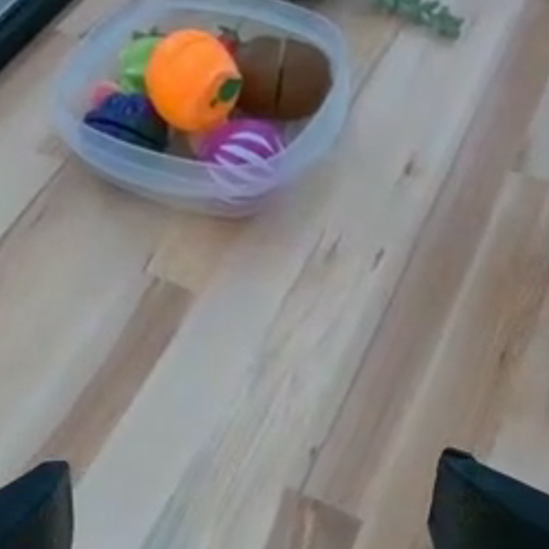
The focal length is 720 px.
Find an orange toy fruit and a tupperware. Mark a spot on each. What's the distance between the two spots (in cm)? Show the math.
Orange toy fruit: pixel (190, 71), depth ≈ 40.1 cm
Tupperware: pixel (162, 177), depth ≈ 40.7 cm
Offset across the image ≈ 6.1 cm
Depth offset = 40.7 - 40.1 = 0.6 cm
Total distance = √(offset across the image² + depth offset²) = √(6.1² + 0.6²) = 6.1 cm
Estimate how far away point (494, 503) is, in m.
0.087
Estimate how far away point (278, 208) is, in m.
0.446
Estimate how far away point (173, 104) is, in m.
0.407
